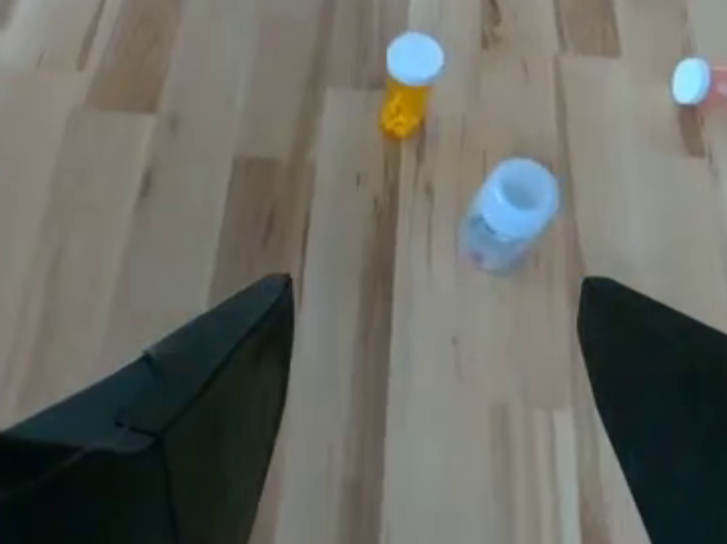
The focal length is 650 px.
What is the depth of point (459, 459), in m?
0.29
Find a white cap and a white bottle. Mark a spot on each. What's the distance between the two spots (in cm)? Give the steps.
White cap: at (415, 53), depth: about 30.6 cm
White bottle: at (517, 199), depth: about 28.3 cm
Gap in the image plane: about 8.1 cm
Depth gap = 30.6 - 28.3 = 2.3 cm
Straight-line distance = sqrt(gap in the image plane^2 + depth gap^2) = sqrt(8.1^2 + 2.3^2) = 8.4 cm
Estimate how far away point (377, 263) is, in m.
0.32
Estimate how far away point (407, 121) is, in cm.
34.8
